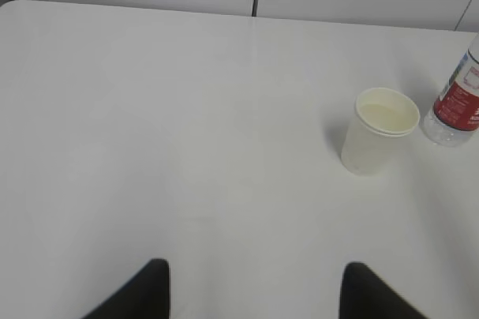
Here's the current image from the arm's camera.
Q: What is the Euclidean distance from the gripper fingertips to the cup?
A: The gap is 337 millimetres.
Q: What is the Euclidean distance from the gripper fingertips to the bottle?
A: The gap is 409 millimetres.
